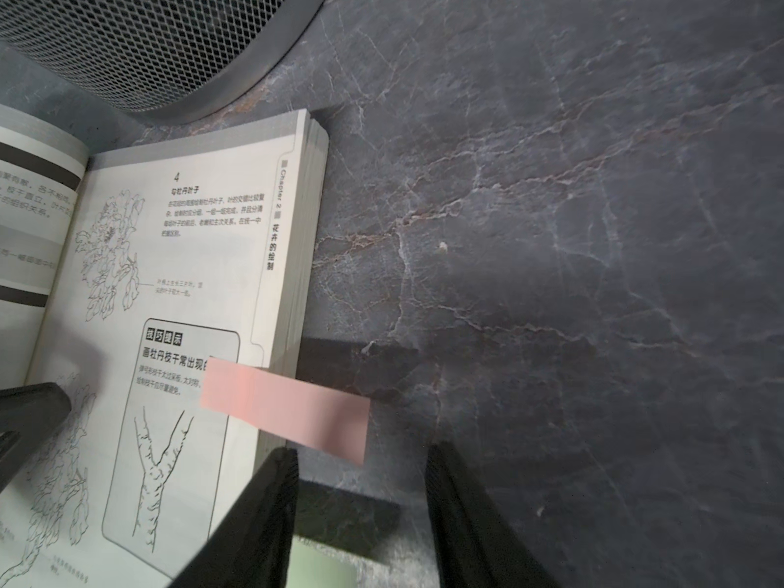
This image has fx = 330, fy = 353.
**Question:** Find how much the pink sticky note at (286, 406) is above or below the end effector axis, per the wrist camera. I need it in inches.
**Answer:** up 0.1 inches

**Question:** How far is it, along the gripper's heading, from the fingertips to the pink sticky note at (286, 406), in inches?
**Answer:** 0.8 inches

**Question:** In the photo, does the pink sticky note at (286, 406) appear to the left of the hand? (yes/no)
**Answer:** yes

